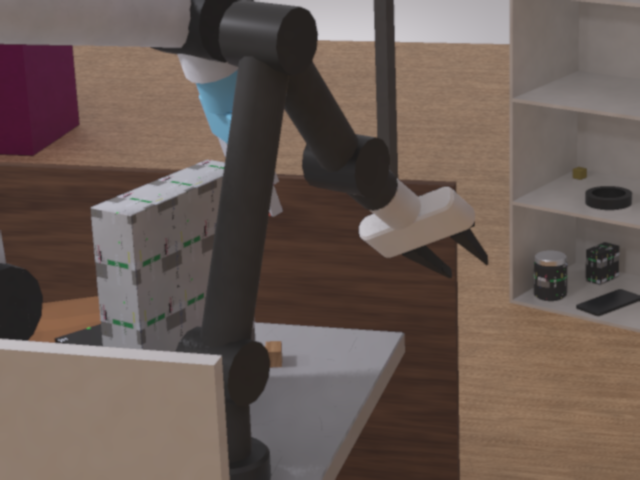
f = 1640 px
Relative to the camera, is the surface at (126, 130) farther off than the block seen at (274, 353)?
Yes.

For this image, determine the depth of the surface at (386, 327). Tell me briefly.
Close to 245 centimeters.

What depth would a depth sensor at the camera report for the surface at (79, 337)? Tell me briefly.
Looks like 207 centimeters.

